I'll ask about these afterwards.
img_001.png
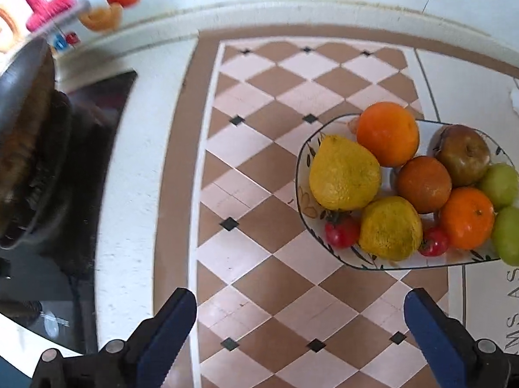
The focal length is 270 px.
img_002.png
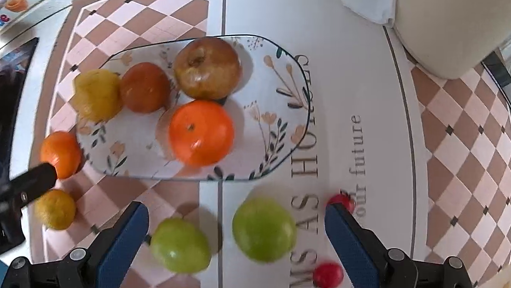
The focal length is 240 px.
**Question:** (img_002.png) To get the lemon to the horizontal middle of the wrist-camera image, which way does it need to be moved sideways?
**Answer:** right

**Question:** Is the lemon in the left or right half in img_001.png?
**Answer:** right

